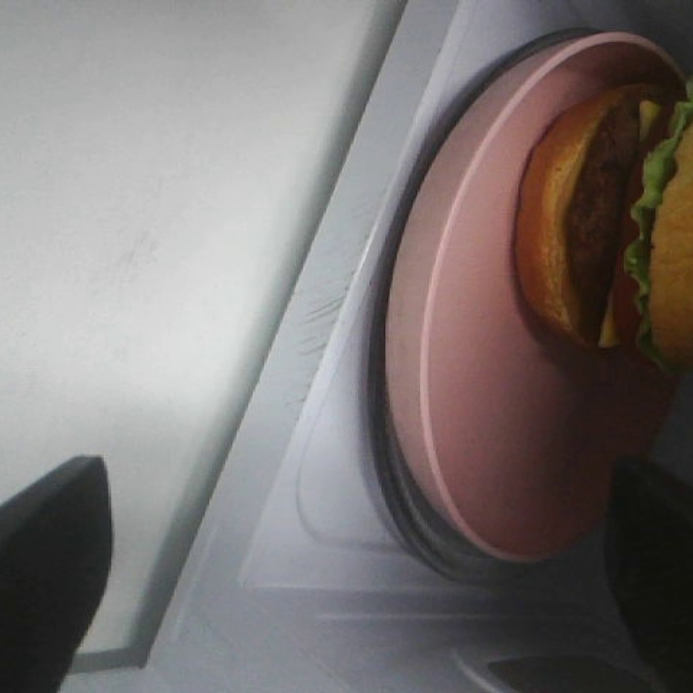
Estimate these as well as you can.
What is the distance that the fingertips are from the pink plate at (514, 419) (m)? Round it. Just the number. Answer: 0.19
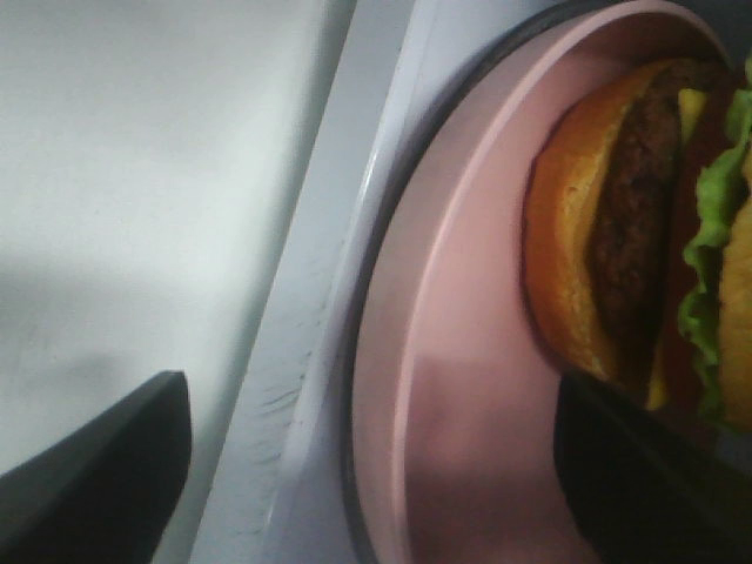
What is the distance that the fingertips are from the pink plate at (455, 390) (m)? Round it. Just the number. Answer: 0.06
